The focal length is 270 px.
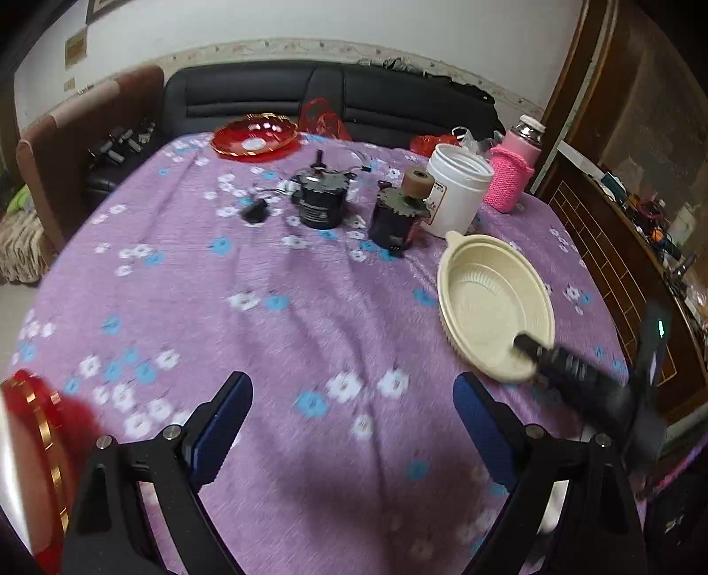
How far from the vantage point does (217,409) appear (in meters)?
0.08

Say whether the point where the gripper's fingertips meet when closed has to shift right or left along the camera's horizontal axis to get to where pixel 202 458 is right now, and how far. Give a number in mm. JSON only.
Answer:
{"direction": "left", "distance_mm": 47}

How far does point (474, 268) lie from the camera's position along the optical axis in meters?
0.27

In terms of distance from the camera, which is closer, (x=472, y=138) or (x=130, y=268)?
(x=130, y=268)

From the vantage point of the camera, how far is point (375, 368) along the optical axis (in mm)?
220

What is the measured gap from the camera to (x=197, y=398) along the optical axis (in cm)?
17.8

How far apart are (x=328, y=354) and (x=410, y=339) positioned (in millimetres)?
76

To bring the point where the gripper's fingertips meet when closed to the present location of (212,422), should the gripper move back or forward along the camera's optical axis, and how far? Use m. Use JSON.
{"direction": "back", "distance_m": 0.054}

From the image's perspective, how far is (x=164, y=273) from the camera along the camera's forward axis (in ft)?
0.78

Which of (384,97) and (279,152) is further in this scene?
(384,97)

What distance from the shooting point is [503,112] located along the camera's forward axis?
3.804ft

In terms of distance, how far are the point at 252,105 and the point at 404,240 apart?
1216mm

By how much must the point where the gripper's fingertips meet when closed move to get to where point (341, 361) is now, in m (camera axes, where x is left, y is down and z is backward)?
(0.010, 0.017, -0.089)

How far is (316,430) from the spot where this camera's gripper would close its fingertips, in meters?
0.09

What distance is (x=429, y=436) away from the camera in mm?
193

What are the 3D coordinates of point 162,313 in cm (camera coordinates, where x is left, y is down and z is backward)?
(18.2, 1.5, -21.2)

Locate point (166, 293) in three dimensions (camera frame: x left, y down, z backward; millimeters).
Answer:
(186, -4, -225)

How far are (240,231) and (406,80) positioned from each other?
4.100 feet

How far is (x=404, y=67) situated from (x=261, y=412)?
1552 millimetres

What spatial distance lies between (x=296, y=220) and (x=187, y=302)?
0.16 metres

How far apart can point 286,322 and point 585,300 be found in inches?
17.69

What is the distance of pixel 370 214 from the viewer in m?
0.34

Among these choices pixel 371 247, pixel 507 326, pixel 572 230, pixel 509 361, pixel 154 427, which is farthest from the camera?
pixel 572 230

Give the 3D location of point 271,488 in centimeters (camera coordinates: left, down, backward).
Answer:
(5.8, 13.4, -15.1)

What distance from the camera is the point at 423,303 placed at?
26.9 cm

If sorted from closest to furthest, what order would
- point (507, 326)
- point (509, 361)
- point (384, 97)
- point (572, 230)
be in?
point (509, 361) → point (507, 326) → point (572, 230) → point (384, 97)

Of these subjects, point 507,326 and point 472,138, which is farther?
point 472,138
